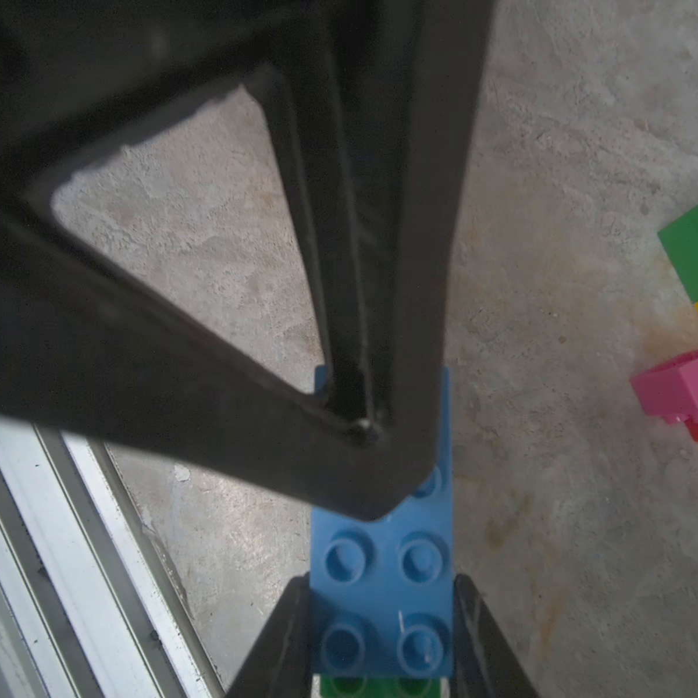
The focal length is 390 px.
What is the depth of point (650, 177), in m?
0.212
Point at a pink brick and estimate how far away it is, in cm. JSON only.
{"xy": [682, 391], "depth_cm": 16.8}
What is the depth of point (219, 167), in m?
0.207
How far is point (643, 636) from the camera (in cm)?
18.0
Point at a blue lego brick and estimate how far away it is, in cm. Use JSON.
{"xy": [383, 575], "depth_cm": 8.9}
